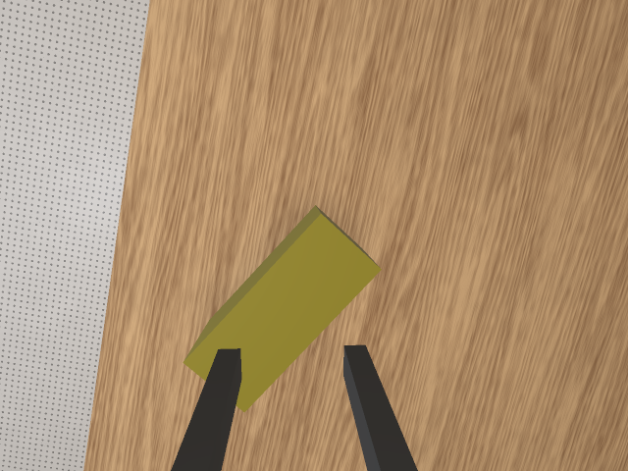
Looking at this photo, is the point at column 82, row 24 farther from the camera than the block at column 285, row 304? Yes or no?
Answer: Yes
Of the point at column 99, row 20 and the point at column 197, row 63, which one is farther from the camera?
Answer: The point at column 99, row 20 sits farther back.
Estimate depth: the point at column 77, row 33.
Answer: The camera is 1.05 metres from the point at column 77, row 33.
